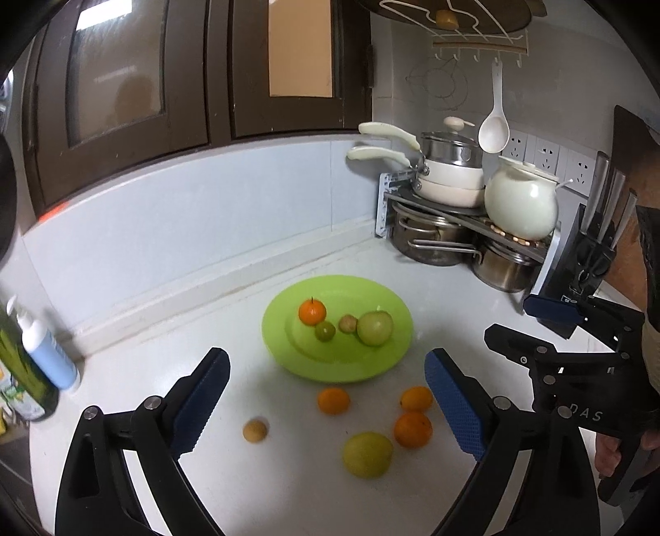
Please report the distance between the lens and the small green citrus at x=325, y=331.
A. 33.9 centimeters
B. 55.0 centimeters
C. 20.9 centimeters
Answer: A.
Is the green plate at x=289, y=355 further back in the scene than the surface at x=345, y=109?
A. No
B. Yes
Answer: A.
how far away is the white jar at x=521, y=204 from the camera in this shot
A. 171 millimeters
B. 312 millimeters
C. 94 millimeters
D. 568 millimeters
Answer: B.
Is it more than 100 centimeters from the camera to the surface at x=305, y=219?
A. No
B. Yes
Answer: A.
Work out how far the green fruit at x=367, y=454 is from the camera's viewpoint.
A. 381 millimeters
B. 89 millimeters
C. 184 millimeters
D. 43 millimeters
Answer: C.
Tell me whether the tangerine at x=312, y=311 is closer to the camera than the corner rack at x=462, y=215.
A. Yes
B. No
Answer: A.
